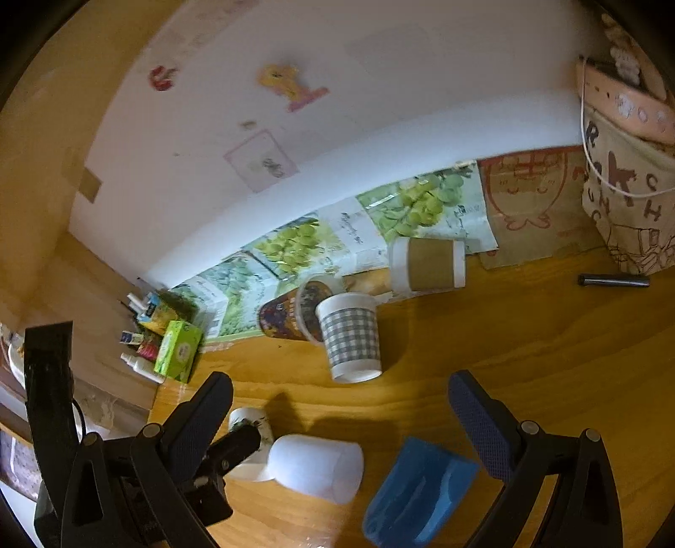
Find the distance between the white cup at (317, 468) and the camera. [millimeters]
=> The depth is 195 millimeters.
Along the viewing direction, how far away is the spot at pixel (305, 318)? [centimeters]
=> I'd say 29.1 centimeters.
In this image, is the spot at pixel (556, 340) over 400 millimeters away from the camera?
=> no
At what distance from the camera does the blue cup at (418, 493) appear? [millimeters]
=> Estimated at 145 millimeters.
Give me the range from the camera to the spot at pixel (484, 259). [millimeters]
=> Roughly 278 millimeters.
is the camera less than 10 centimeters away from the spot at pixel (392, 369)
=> no
